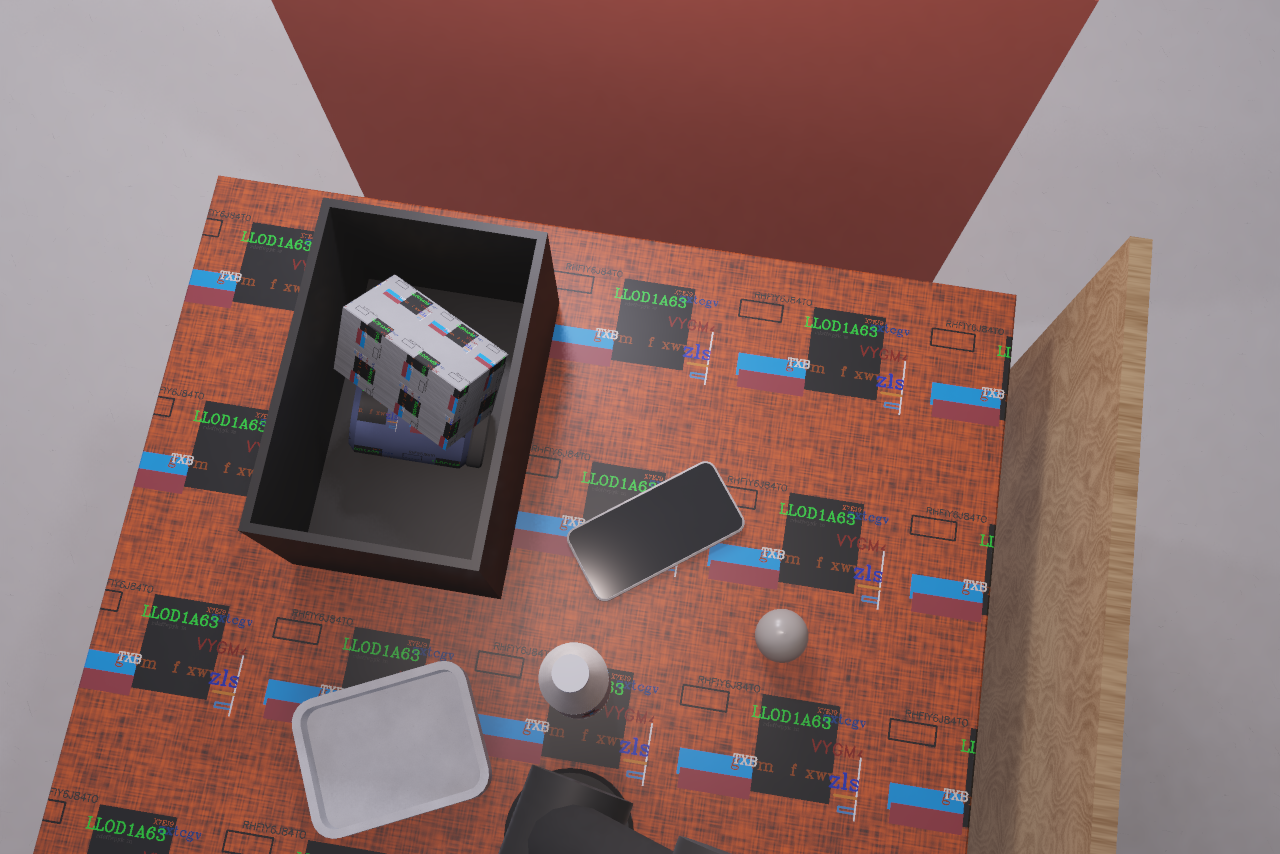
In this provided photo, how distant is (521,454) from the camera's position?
117.3 centimetres

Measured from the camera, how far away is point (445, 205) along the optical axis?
1.865 meters

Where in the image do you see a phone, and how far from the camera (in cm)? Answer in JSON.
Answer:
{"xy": [655, 531], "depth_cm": 120.3}

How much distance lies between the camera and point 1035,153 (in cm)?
218.5

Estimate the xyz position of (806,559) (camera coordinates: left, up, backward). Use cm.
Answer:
(-15.7, -12.5, -120.4)

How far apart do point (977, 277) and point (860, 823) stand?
3.971 feet

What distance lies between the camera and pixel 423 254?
1186 millimetres

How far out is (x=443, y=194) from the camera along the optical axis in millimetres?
1829

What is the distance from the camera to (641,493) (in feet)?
3.981

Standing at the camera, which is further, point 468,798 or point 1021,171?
point 1021,171

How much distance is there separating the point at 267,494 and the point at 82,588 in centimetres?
108.7

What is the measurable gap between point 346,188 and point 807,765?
139.8cm

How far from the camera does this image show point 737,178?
163.5 centimetres

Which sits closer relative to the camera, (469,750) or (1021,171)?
(469,750)

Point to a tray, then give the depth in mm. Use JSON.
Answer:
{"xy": [391, 749], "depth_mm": 1155}

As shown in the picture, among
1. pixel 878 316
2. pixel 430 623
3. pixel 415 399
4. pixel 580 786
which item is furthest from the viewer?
pixel 878 316

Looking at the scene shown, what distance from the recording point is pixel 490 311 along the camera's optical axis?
4.155ft

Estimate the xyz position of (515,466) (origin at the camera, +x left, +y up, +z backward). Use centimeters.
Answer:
(11.2, -3.5, -114.5)

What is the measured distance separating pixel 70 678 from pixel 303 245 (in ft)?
3.350
